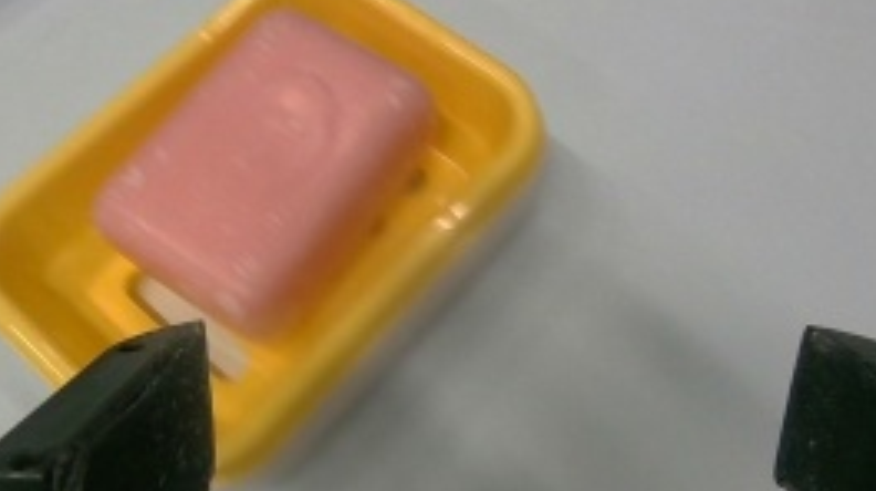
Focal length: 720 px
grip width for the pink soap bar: 76 millimetres
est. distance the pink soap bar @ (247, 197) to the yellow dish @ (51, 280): 60 millimetres
